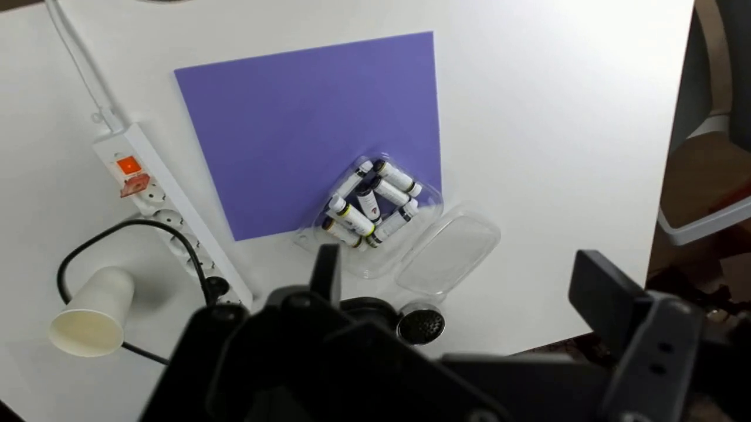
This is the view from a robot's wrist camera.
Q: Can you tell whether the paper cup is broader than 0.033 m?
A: yes
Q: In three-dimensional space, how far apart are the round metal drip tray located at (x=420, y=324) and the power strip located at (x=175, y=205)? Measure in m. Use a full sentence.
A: Taking depth into account, the round metal drip tray and the power strip are 0.462 m apart.
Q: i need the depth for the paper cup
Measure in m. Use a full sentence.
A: The paper cup appears at a camera distance of 0.551 m.
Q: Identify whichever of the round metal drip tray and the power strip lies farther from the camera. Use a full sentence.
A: Of the round metal drip tray and the power strip, the one with the larger depth is the round metal drip tray.
